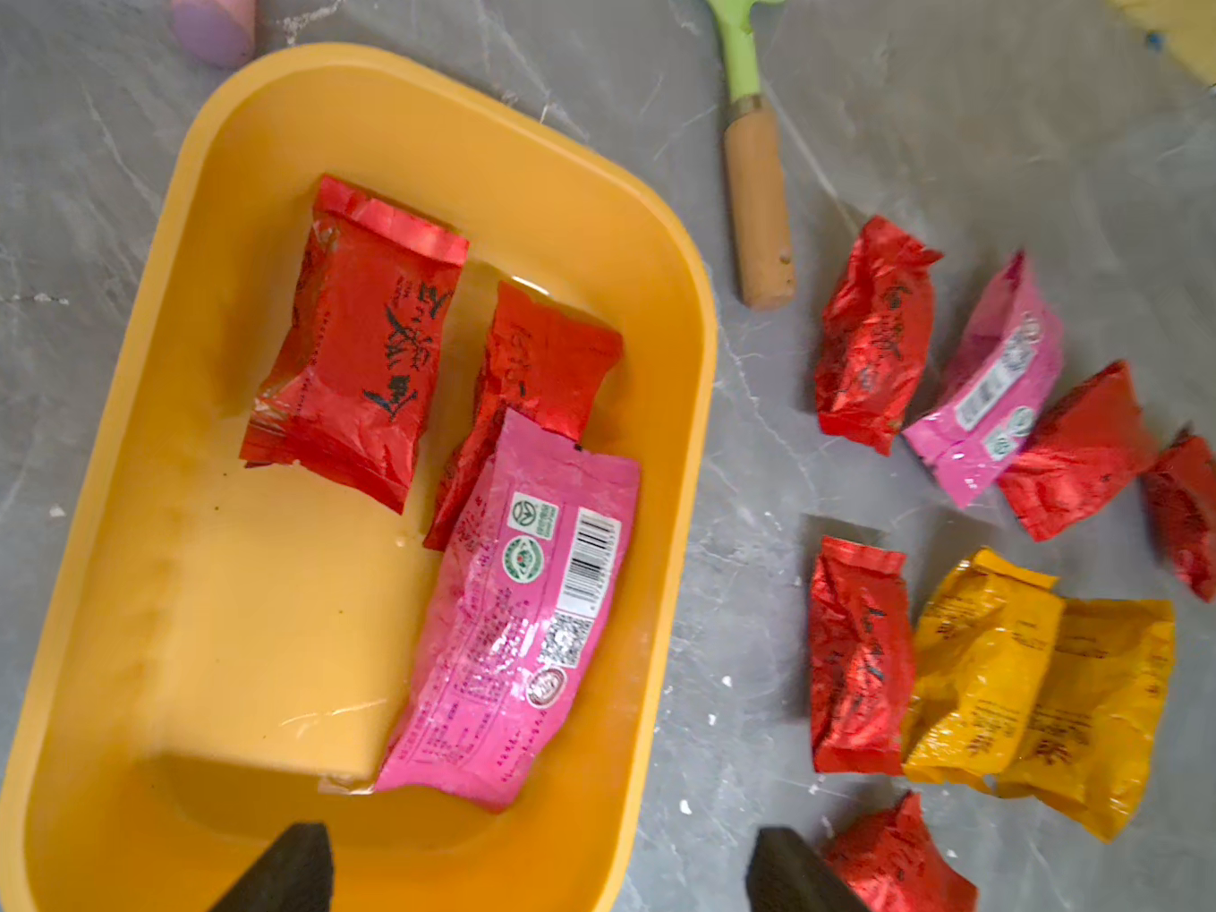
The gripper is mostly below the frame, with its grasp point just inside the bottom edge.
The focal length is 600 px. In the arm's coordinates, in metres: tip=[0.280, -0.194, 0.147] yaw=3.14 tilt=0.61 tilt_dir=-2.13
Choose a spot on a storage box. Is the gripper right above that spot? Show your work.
Storage box: at (243, 604)
Going straight down, the gripper lands at: (414, 701)
Offset right in the picture: about -0.054 m
Offset up in the picture: about 0.028 m
Picture right, in the arm's axes = (cos(yaw), sin(yaw)) = (cos(3.14), sin(3.14)) = (-1.000, 0.002)
Picture up, in the arm's axes = (-sin(yaw), cos(yaw)) = (-0.002, -1.000)
Move = offset right * picture right + offset up * picture up = -0.054 * (-1.000, 0.002) + 0.028 * (-0.002, -1.000) = (0.054, -0.028) m
Goal = tip + move = (0.280, -0.194) + (0.054, -0.028) = (0.334, -0.222) m
Distance to move = sqrt(0.054^2 + (-0.028)^2) = 0.061 m
Lined up (within 0.02 m)? 0.061 >= 0.02, so no
